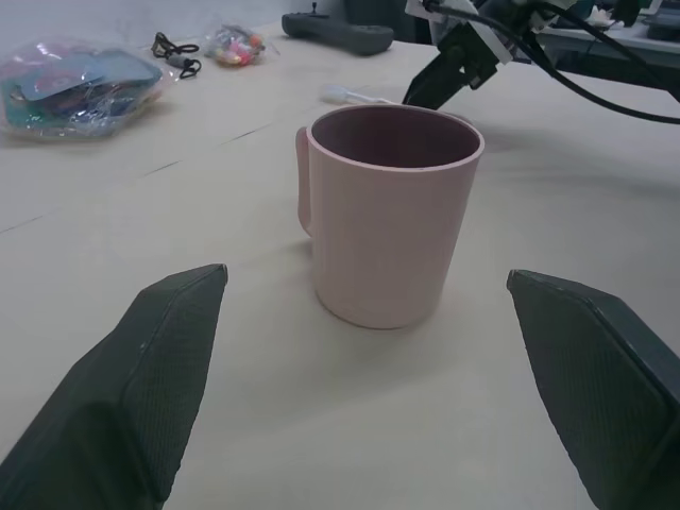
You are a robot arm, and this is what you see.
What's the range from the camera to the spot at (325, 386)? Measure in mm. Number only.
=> 185
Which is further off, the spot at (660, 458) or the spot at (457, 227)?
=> spot at (457, 227)
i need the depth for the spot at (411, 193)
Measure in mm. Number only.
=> 164
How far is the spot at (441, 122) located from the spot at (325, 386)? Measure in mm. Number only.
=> 137
